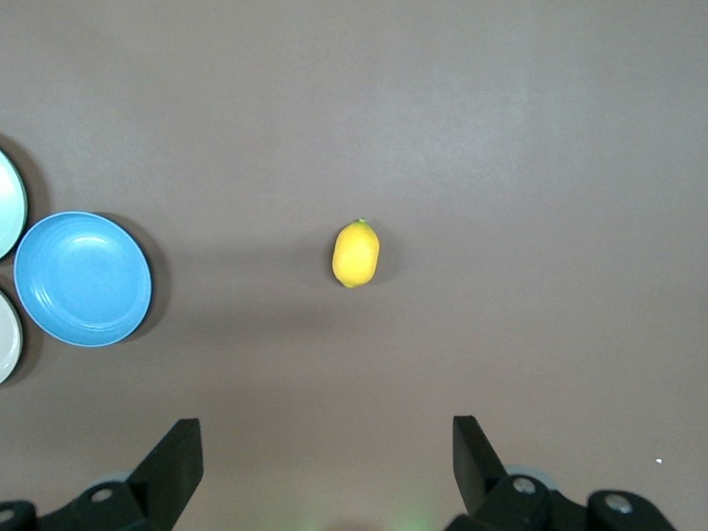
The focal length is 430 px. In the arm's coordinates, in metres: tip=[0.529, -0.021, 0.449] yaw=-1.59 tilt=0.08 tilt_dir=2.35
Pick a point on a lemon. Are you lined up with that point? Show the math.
Lemon: at (355, 259)
Where the gripper would land: (363, 260)
Offset right in the image ≈ -0.010 m
Offset up in the image ≈ 0.002 m
Image right, in the arm's axes = (cos(yaw), sin(yaw)) = (cos(-1.59), sin(-1.59)) = (-0.019, -1.000)
Image up, in the arm's axes = (-sin(yaw), cos(yaw)) = (1.000, -0.019)
Move = offset right × image right + offset up × image up = -0.010 × (-0.019, -1.000) + 0.002 × (1.000, -0.019) = (0.002, 0.010) m
Goal = tip + move = (0.529, -0.021) + (0.002, 0.010) = (0.531, -0.011) m
Distance to move = √(0.002² + 0.010²) = 0.010 m
Lined up (within 0.02 m)? 0.010 < 0.02, so yes
